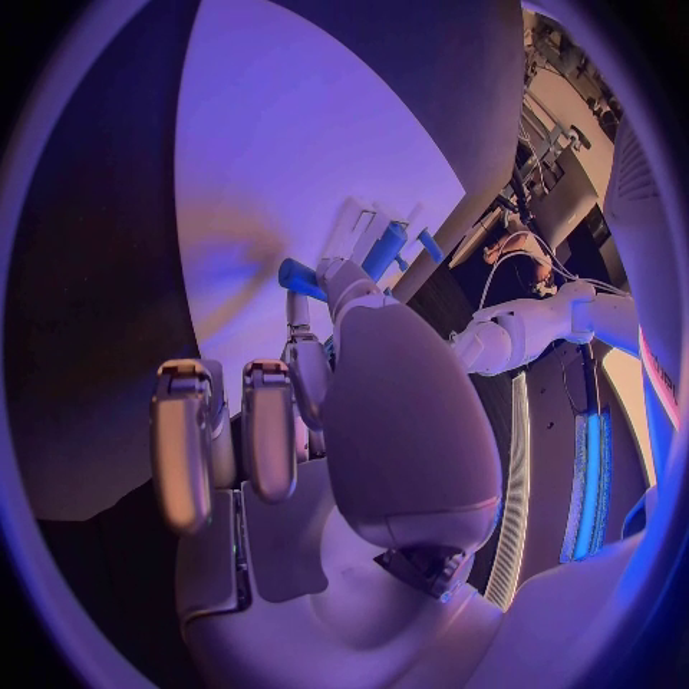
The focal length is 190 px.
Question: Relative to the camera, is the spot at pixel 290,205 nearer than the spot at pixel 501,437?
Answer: Yes

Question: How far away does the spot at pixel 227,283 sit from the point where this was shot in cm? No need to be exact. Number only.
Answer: 11

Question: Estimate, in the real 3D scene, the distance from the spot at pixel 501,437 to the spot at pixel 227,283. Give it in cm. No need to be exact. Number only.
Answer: 268

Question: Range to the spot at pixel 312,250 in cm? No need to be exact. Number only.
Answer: 15

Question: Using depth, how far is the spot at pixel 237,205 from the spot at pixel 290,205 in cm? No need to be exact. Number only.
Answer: 3

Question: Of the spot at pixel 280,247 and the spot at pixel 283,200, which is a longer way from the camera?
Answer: spot at pixel 280,247

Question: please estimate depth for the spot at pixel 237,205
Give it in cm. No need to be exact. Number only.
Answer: 8

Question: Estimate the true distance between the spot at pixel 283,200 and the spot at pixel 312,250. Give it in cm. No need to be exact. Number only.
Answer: 5

